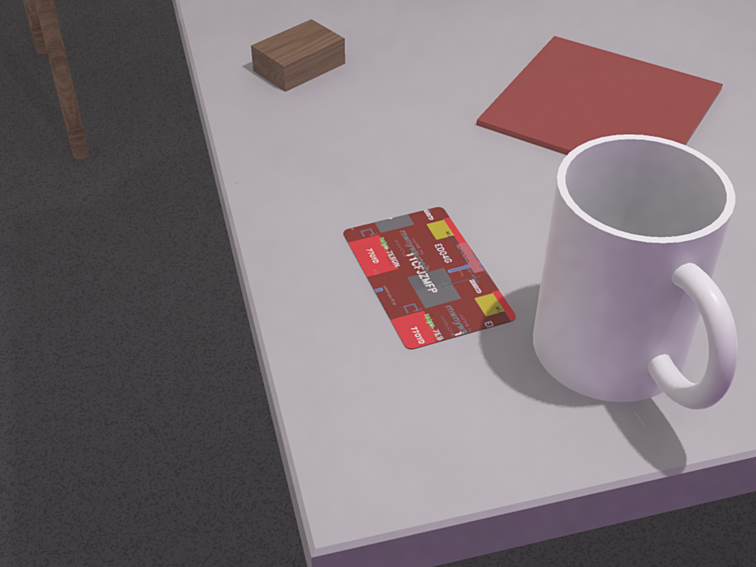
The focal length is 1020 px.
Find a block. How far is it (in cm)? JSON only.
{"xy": [298, 54], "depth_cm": 59.3}
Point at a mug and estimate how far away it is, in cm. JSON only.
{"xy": [635, 283], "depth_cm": 38.0}
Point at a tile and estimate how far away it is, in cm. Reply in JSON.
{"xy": [597, 99], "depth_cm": 58.4}
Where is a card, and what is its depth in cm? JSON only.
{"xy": [428, 277], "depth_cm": 48.0}
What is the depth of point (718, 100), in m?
0.590
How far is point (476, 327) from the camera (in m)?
0.456
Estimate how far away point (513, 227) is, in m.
0.507
